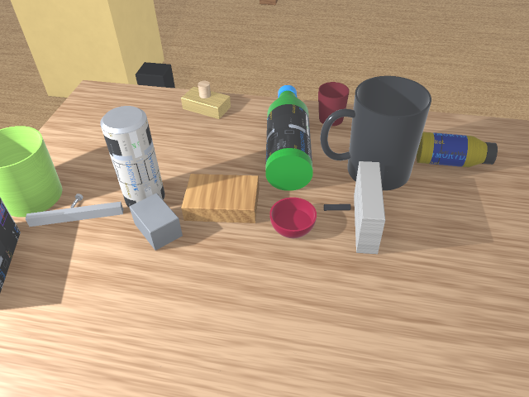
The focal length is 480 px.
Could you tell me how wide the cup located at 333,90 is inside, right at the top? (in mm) Around 44 millimetres.
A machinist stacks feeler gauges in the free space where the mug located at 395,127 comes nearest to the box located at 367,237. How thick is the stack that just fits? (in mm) Around 13 millimetres.
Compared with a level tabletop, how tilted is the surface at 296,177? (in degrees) Around 90 degrees.
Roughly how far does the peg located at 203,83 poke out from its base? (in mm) Around 21 millimetres.
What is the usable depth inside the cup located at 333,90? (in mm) Around 51 millimetres.
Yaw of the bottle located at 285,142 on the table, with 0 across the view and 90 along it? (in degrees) Around 89 degrees.
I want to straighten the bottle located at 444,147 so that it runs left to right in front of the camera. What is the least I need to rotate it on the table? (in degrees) Around 10 degrees.
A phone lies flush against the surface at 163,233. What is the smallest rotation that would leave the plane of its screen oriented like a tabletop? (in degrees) Around 90 degrees.
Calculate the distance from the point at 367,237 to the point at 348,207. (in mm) Around 76 millimetres.
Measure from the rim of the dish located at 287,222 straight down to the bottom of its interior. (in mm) Around 16 millimetres.
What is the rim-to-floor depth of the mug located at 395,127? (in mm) Around 119 millimetres.
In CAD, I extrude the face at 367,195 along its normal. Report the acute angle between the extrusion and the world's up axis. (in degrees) Around 0 degrees.
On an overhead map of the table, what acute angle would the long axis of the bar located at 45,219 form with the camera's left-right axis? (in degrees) Around 9 degrees.
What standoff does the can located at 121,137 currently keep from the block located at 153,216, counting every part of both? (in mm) Around 7 millimetres.
